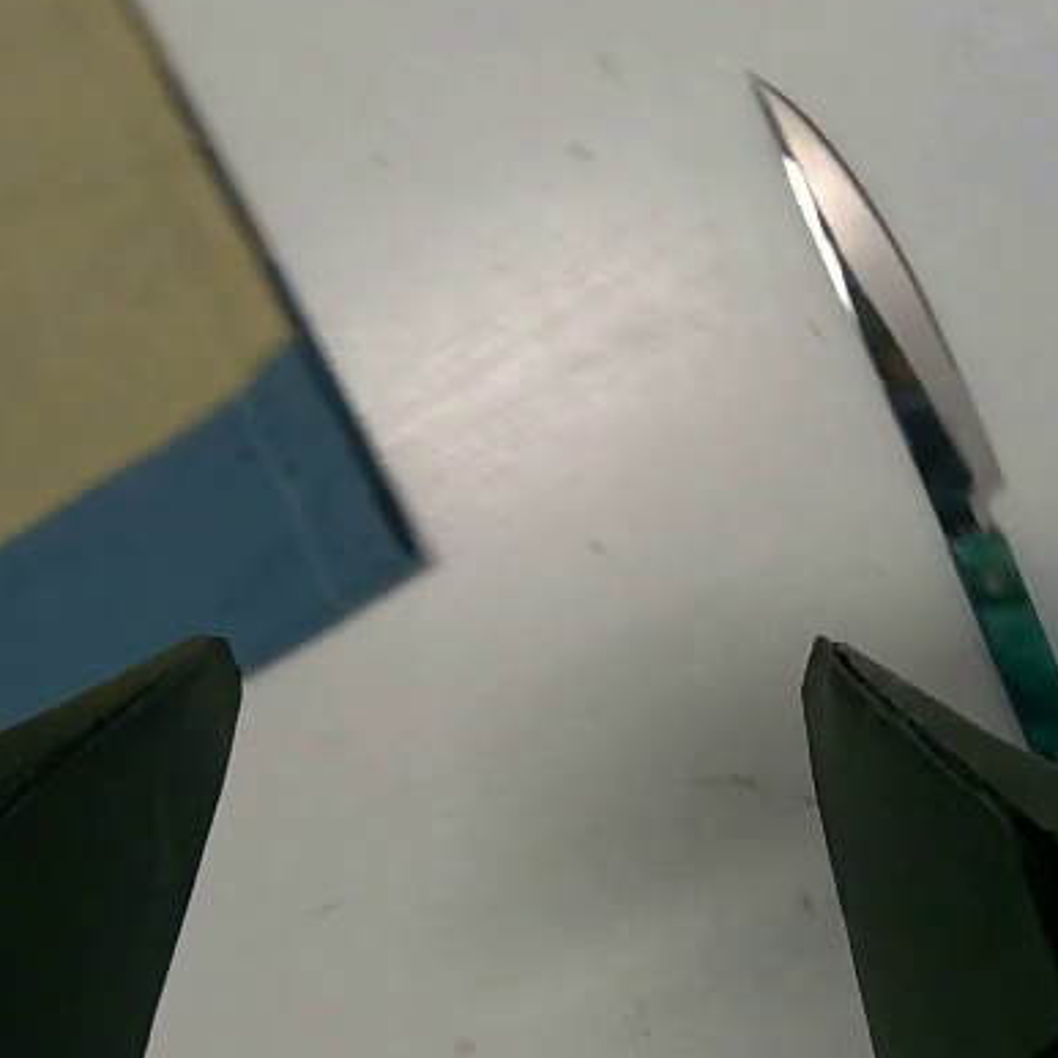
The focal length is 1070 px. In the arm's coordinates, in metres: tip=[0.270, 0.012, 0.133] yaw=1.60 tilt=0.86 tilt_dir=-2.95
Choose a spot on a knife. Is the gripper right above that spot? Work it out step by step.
Knife: pixel (876, 285)
Going straight down, the gripper lands at: (633, 596)
Gap right in the picture ≈ 0.057 m
Gap up in the picture ≈ 0.074 m
Picture right, in the arm's axes = (cos(yaw), sin(yaw)) = (cos(1.60), sin(1.60)) = (-0.029, 1.000)
Picture up, in the arm's axes = (-sin(yaw), cos(yaw)) = (-1.000, -0.029)
Move = gap right × picture right + gap up × picture up = 0.057 × (-0.029, 1.000) + 0.074 × (-1.000, -0.029) = (-0.076, 0.055) m
Target = tip + move = (0.270, 0.012) + (-0.076, 0.055) = (0.194, 0.067) m
Distance to move = √((-0.076)² + 0.055²) = 0.094 m
Lined up (within 0.02 m)? 0.094 ≥ 0.02, so no
